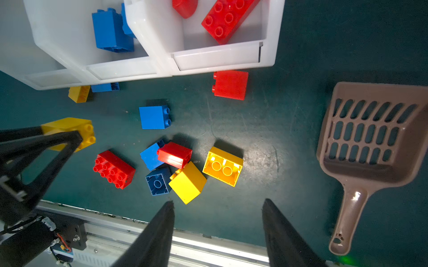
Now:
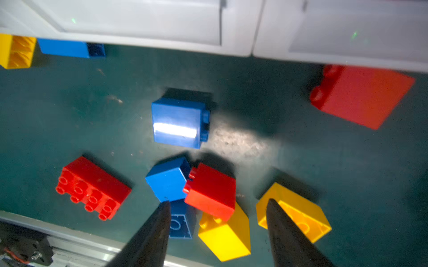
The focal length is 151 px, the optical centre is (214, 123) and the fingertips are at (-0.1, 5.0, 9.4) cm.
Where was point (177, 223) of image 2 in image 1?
[159, 182]
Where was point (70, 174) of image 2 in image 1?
[101, 158]
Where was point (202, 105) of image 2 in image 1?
[164, 104]
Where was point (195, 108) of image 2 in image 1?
[159, 106]
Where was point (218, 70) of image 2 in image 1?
[170, 86]
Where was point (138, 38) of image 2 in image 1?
[128, 76]
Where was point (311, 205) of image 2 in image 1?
[234, 157]
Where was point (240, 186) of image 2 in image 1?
[196, 155]
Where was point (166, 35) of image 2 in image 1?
[137, 73]
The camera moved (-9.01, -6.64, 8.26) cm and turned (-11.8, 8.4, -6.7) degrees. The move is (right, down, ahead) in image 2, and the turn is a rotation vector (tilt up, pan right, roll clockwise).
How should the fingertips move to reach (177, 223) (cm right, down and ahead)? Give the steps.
Match in image 1: (159, 182)
Lens distortion: small
With the camera's turn undone = (159, 182) rotated by (11.8, -8.4, 6.7) degrees = (131, 143)
Parallax in y = 143 - 223 = -80 px
Pixels from centre = 143 - 123 = 20 px
Depth = (focal length × move down - pixels from centre × move ahead) / parallax = (151 × (-6.64) - 20 × 8.26) / (-80) = (-1002.64 - 165.2) / (-80) = -1167.84 / (-80) = 14.6 cm
Right of the camera ≈ -3.6 cm
Down from the camera ≈ 9.1 cm
Offset = (right, down, depth) - fingertips = (-3.6, 9.1, 14.6) - (-0.1, 5.0, 9.4) = (-3.5, 4.1, 5.2) cm
Would the fingertips close on that exact spot? no
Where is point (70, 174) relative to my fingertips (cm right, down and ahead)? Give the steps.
Match in image 1: (101, 158)
Lens distortion: small
With the camera's turn undone = (101, 158) rotated by (11.8, -8.4, 6.7) degrees = (63, 113)
Parallax in y = 113 - 174 = -61 px
Pixels from centre = 113 - 123 = -10 px
Depth = (focal length × move down - pixels from centre × move ahead) / parallax = (151 × (-6.64) - (-10) × 8.26) / (-61) = (-1002.64 - (-82.6)) / (-61) = -920.04 / (-61) = 15.1 cm
Right of the camera ≈ -14.5 cm
Down from the camera ≈ 4.8 cm
Offset = (right, down, depth) - fingertips = (-14.5, 4.8, 15.1) - (-0.1, 5.0, 9.4) = (-14.4, -0.2, 5.7) cm
Would the fingertips close on that exact spot? no
